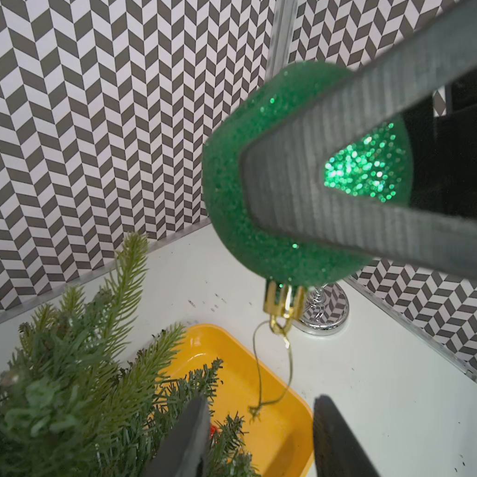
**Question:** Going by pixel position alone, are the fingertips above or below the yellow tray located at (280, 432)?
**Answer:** above

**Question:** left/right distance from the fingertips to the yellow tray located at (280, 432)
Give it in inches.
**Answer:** right: 2.4 in

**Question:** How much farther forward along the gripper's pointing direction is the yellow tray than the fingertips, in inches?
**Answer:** approx. 8.5 in

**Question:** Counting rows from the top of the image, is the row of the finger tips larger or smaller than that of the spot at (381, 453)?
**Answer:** smaller

